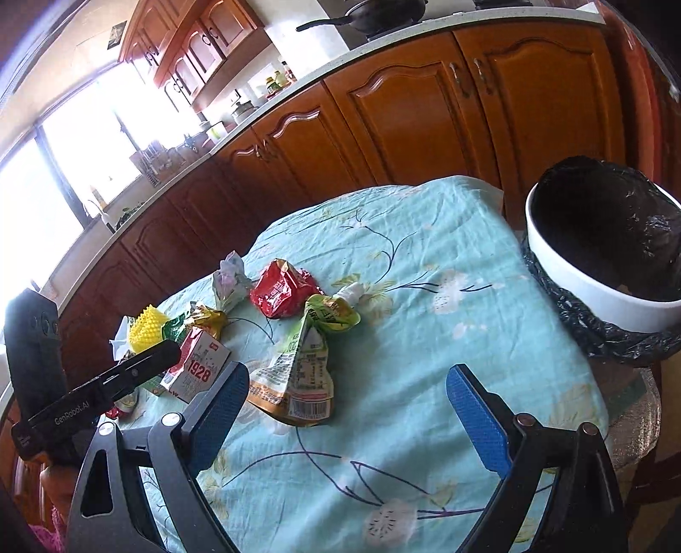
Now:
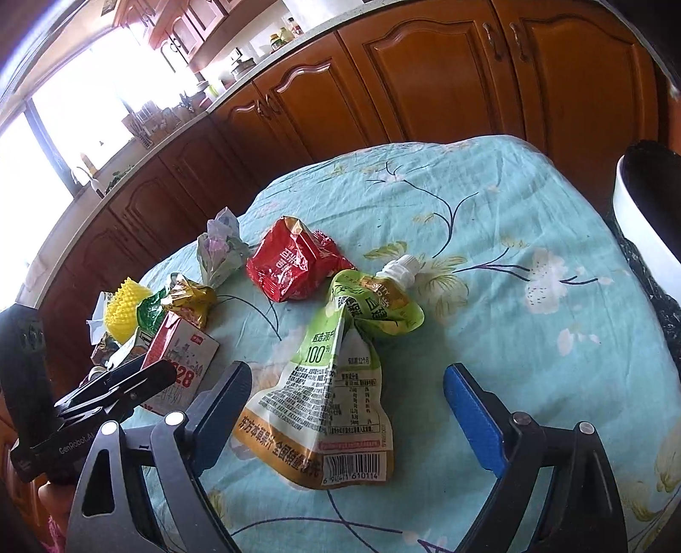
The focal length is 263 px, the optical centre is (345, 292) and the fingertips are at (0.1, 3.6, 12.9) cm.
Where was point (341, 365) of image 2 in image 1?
[305, 349]
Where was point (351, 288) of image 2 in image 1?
[313, 304]
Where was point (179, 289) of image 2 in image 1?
[199, 312]
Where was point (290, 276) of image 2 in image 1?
[280, 300]
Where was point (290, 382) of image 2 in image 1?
[277, 363]
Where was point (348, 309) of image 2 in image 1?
[310, 315]
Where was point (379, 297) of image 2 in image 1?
[331, 309]
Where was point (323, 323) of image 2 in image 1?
[299, 328]
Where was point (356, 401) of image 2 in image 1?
[314, 370]
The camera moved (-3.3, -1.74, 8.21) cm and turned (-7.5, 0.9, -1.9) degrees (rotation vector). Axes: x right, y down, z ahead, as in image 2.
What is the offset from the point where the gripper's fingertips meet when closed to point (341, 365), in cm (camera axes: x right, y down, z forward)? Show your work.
Same point in image 1: (305, 349)
Lens distortion: small
Corrected for the turn = (305, 349) rotated by (7.5, -0.9, 1.9) degrees = (300, 312)
Shift in y = 312 - 365 = -53 px
Pixels from centre = 312 - 292 = 20 px
Depth = (focal length * move down - pixels from centre * move ahead) / shift = (263 * (-1.74) - 20 * 8.21) / (-53) = (-457.62 - 164.2) / (-53) = -621.82 / (-53) = 11.7 cm
Right of the camera ~ -0.2 cm
Down from the camera ~ 3.4 cm
Offset = (right, down, depth) - fingertips = (-0.2, 3.4, 11.7) - (0.1, 3.6, 12.9) = (-0.3, -0.2, -1.2) cm
Between the fingers? yes
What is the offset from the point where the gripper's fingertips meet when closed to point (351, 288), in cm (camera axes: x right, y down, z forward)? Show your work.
Same point in image 1: (313, 304)
Lens distortion: small
Corrected for the turn = (313, 304) rotated by (7.5, -0.9, 1.9) degrees = (309, 268)
Shift in x = 309 - 351 = -42 px
Pixels from centre = 309 - 345 = -36 px
Depth = (focal length * move right - pixels from centre * move ahead) / shift = (263 * (-3.3) - (-36) * 8.21) / (-42) = (-867.9 - (-295.56)) / (-42) = -572.34 / (-42) = 13.6 cm
Right of the camera = (x - centre x) * depth / focal length = (351 - 345) * 13.6 / 263 = 0.3 cm
Down from the camera = (y - centre y) * depth / focal length = (288 - 292) * 13.6 / 263 = -0.2 cm
Offset = (right, down, depth) - fingertips = (0.3, -0.2, 13.6) - (0.1, 3.6, 12.9) = (0.2, -3.8, 0.7) cm
Between the fingers? no
